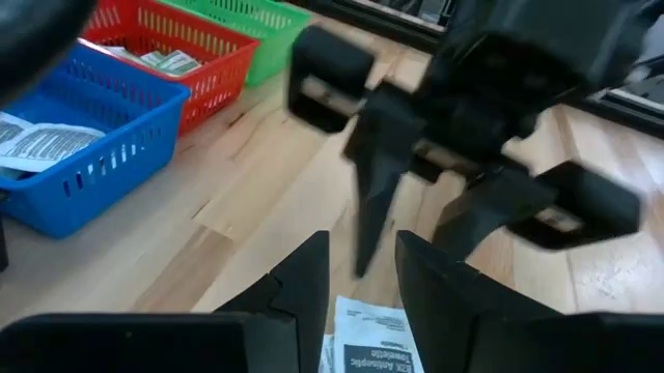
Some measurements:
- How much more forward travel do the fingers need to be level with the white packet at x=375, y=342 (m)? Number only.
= 0.045
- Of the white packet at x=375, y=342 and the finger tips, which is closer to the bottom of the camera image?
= the white packet at x=375, y=342
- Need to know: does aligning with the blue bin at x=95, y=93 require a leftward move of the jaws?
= yes
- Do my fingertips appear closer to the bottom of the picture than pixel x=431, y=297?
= no
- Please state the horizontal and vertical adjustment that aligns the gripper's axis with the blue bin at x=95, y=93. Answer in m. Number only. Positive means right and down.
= -0.184, -0.039
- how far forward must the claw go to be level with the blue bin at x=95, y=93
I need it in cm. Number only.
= 15.5
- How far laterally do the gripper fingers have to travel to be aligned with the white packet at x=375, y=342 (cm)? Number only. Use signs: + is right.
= 1.2
